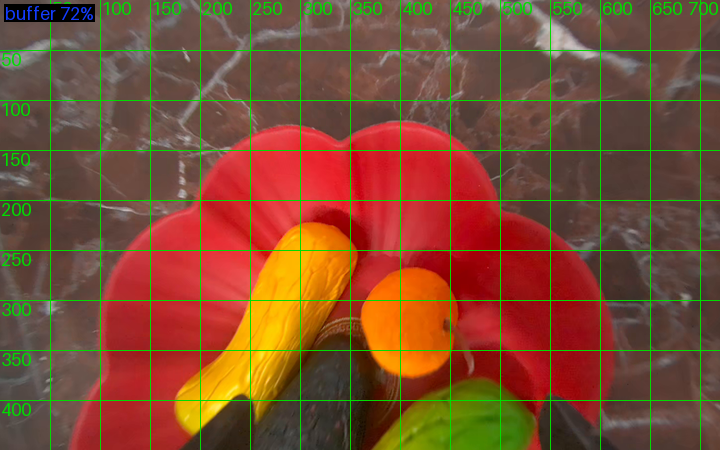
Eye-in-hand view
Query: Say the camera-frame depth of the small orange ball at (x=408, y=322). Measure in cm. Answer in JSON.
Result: {"answer_cm": 15.7}
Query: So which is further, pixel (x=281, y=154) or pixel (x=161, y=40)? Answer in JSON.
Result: {"answer": "pixel (x=161, y=40)"}
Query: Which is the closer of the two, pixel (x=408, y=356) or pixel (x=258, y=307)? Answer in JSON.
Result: {"answer": "pixel (x=408, y=356)"}
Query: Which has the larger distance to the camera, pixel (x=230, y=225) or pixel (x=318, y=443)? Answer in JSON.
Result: {"answer": "pixel (x=230, y=225)"}
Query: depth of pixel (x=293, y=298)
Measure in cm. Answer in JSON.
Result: {"answer_cm": 17.4}
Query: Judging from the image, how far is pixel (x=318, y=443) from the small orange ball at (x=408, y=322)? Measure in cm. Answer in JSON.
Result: {"answer_cm": 6.3}
